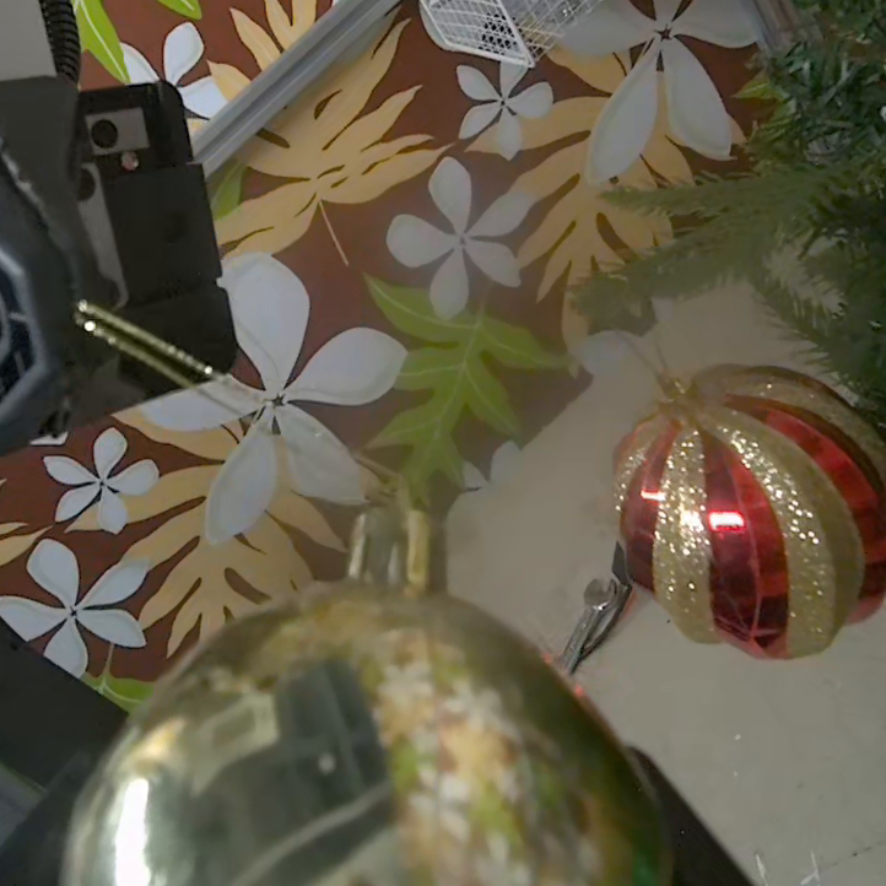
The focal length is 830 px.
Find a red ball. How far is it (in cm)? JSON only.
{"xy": [756, 474], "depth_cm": 20.5}
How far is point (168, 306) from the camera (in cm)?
19.2
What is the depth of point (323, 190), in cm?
76.0
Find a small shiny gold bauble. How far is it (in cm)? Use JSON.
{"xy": [372, 853], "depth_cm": 6.1}
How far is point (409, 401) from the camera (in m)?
0.839
